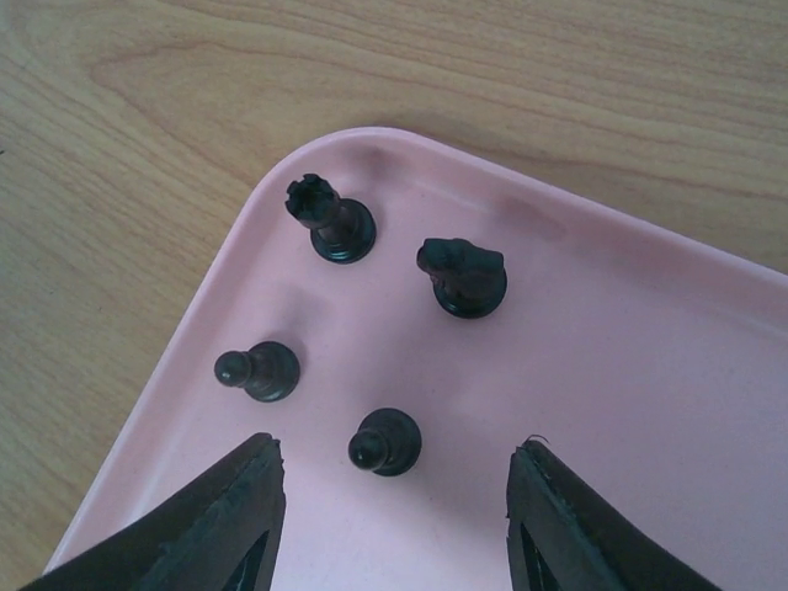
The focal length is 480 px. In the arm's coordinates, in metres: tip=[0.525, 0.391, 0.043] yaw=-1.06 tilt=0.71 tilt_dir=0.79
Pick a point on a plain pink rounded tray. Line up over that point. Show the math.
Plain pink rounded tray: at (640, 371)
Where the gripper would land: (415, 457)
Offset right in the picture ~ 0.050 m
Offset up in the picture ~ 0.020 m
Picture right, in the arm's axes = (cos(yaw), sin(yaw)) = (cos(-1.06), sin(-1.06)) = (0.489, -0.872)
Picture up, in the arm's axes = (-sin(yaw), cos(yaw)) = (0.872, 0.489)
Move = offset right * picture right + offset up * picture up = 0.050 * (0.489, -0.872) + 0.020 * (0.872, 0.489) = (0.042, -0.034) m
Target = tip + move = (0.525, 0.391) + (0.042, -0.034) = (0.567, 0.357) m
Distance to move = sqrt(0.042**2 + (-0.034)**2) = 0.054 m
Already lined up (within 0.02 m)? 0.054 >= 0.02, so no
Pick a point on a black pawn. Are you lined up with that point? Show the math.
Black pawn: at (261, 371)
Where the gripper would land: (415, 457)
Offset right in the picture ~ -0.036 m
Offset up in the picture ~ 0.020 m
Picture right, in the arm's axes = (cos(yaw), sin(yaw)) = (cos(-1.06), sin(-1.06)) = (0.489, -0.872)
Picture up, in the arm's axes = (-sin(yaw), cos(yaw)) = (0.872, 0.489)
Move = offset right * picture right + offset up * picture up = -0.036 * (0.489, -0.872) + 0.020 * (0.872, 0.489) = (0.000, 0.041) m
Target = tip + move = (0.525, 0.391) + (0.000, 0.041) = (0.525, 0.432) m
Distance to move = sqrt(0.000**2 + 0.041**2) = 0.041 m
Lined up (within 0.02 m)? 0.041 >= 0.02, so no
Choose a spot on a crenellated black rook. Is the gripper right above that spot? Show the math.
Crenellated black rook: at (334, 224)
Where the gripper would land: (415, 457)
Offset right in the picture ~ -0.017 m
Offset up in the picture ~ 0.053 m
Picture right, in the arm's axes = (cos(yaw), sin(yaw)) = (cos(-1.06), sin(-1.06)) = (0.489, -0.872)
Picture up, in the arm's axes = (-sin(yaw), cos(yaw)) = (0.872, 0.489)
Move = offset right * picture right + offset up * picture up = -0.017 * (0.489, -0.872) + 0.053 * (0.872, 0.489) = (0.038, 0.041) m
Target = tip + move = (0.525, 0.391) + (0.038, 0.041) = (0.563, 0.432) m
Distance to move = sqrt(0.038**2 + 0.041**2) = 0.056 m
Lined up (within 0.02 m)? 0.056 >= 0.02, so no
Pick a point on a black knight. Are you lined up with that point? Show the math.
Black knight: at (467, 277)
Where the gripper would land: (415, 457)
Offset right in the picture ~ 0.014 m
Offset up in the picture ~ 0.038 m
Picture right, in the arm's axes = (cos(yaw), sin(yaw)) = (cos(-1.06), sin(-1.06)) = (0.489, -0.872)
Picture up, in the arm's axes = (-sin(yaw), cos(yaw)) = (0.872, 0.489)
Move = offset right * picture right + offset up * picture up = 0.014 * (0.489, -0.872) + 0.038 * (0.872, 0.489) = (0.040, 0.006) m
Target = tip + move = (0.525, 0.391) + (0.040, 0.006) = (0.565, 0.397) m
Distance to move = sqrt(0.040**2 + 0.006**2) = 0.040 m
Lined up (within 0.02 m)? 0.040 >= 0.02, so no
